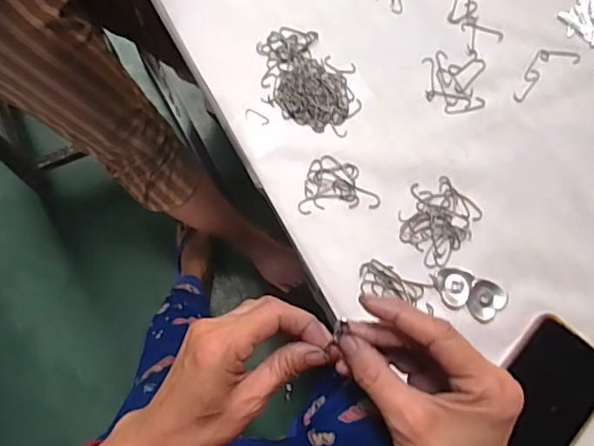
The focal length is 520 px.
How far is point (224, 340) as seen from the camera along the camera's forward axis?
28.1 centimetres

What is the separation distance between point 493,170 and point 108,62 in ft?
1.799

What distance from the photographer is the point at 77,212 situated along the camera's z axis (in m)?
1.216

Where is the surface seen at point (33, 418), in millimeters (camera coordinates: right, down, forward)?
(-591, 439, 1145)

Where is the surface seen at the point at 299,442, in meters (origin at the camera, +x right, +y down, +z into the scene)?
(0.002, 0.224, 0.533)

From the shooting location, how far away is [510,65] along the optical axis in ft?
1.731

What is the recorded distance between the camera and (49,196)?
3.908ft

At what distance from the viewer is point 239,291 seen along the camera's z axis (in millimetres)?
1241

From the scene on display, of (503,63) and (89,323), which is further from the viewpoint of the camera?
(89,323)

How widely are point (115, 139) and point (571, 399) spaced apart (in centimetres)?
66.1

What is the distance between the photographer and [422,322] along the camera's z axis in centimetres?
26.5

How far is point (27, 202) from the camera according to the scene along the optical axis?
121.1 centimetres

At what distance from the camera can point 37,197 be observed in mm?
1199

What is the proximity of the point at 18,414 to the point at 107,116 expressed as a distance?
78.3 cm

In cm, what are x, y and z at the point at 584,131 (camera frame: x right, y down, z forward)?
(27.7, -8.8, 51.5)

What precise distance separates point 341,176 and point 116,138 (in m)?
0.435

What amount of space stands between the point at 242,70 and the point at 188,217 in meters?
0.483

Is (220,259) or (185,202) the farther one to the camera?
(220,259)

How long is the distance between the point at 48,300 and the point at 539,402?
42.83 inches

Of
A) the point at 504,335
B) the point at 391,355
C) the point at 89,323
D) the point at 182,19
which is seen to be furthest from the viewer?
the point at 89,323

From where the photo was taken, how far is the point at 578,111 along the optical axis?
52.0 centimetres

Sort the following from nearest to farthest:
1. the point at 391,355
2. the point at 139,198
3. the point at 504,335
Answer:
the point at 391,355 → the point at 504,335 → the point at 139,198

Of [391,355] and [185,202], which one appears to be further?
[185,202]
